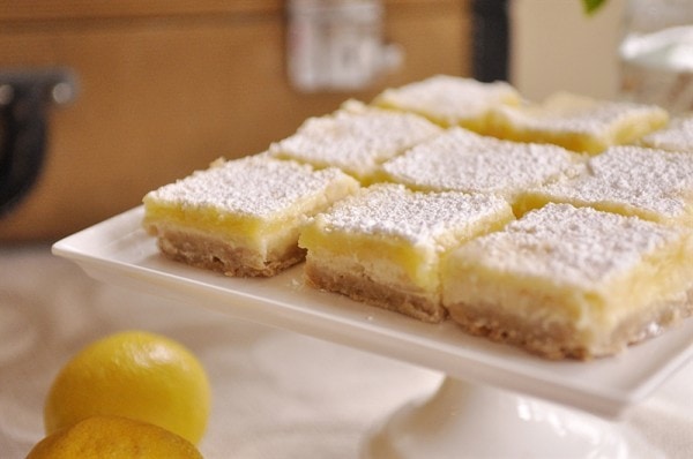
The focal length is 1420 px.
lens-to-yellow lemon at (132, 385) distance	22 in.
